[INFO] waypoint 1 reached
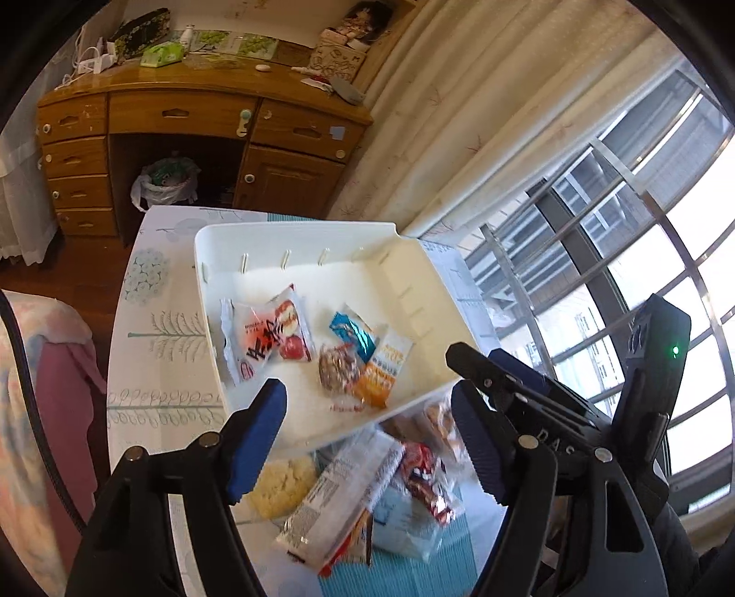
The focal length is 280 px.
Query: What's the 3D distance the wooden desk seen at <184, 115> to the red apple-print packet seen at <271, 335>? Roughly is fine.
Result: About 752 mm, straight-line.
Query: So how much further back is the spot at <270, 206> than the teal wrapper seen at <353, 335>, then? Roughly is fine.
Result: 568 mm farther.
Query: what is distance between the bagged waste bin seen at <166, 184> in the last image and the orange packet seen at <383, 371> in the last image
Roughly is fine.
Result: It's about 1151 mm.
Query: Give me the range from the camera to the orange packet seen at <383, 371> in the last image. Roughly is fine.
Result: It's roughly 358 mm from the lens.
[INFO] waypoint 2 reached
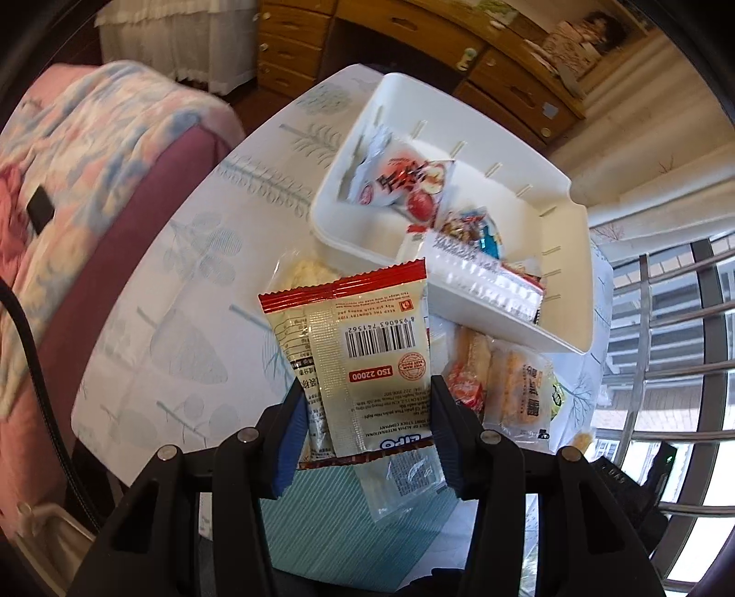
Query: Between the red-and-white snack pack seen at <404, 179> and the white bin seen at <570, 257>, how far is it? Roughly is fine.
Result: Just about 247 mm.
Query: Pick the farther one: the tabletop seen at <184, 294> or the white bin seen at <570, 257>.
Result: The white bin is the more distant one.
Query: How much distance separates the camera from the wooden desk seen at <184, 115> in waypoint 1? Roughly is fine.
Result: 526 mm or so.
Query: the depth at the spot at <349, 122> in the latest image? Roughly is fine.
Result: 313 mm.
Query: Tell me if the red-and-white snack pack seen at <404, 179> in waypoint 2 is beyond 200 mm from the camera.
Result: yes
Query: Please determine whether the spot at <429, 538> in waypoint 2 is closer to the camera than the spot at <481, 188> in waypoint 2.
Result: yes
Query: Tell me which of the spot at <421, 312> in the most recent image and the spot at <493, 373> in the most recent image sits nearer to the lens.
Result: It's the spot at <421, 312> in the most recent image.
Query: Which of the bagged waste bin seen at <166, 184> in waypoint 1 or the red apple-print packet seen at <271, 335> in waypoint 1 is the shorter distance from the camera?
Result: Should be the red apple-print packet.
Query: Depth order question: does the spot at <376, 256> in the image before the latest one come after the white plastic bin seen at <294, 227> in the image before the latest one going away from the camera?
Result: yes
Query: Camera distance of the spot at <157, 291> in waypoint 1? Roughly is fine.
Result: That's 284 mm.
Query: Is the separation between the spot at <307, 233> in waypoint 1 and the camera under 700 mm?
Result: yes
